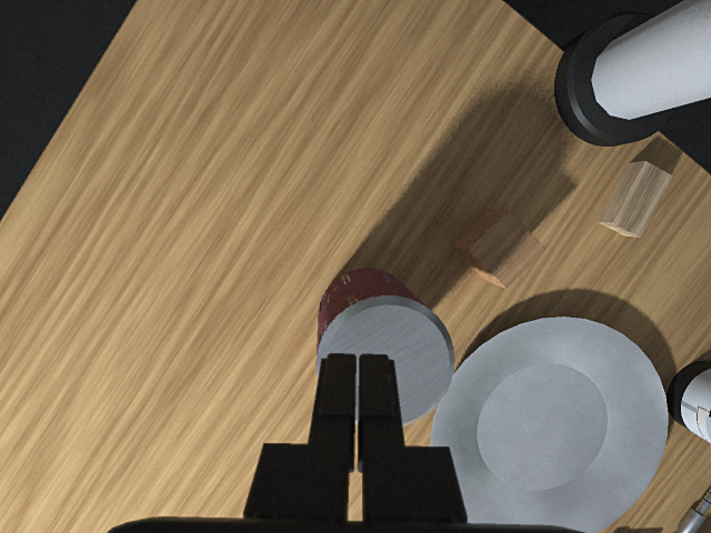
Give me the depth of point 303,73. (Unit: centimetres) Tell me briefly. Estimated at 30.1 cm.
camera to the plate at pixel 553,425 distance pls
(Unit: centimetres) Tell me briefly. The plate at pixel 553,425 sits about 35.0 cm away.
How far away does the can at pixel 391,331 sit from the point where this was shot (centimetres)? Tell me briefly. About 21.7 cm from the camera.
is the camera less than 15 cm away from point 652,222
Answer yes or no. No
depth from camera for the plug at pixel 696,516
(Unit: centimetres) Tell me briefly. Estimated at 36.6 cm.
